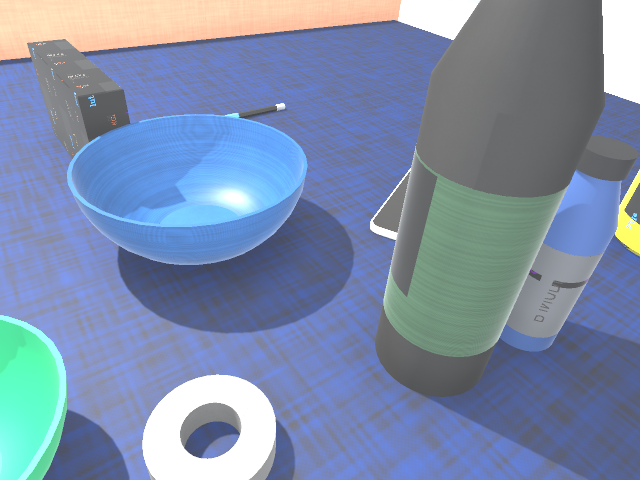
I'm checking: the box at pixel 76,94 further than 11 inches from the camera? Answer yes or no.
Yes

I want the one farther from the camera, the bowl at pixel 189,186 or pixel 324,295.
bowl at pixel 189,186

Where along the depth axis is pixel 101,331, counting from the camera (inches)?
12.5

From the viewpoint of this shot, is the bottle at pixel 571,245 under 21 inches away? Answer yes or no.
Yes

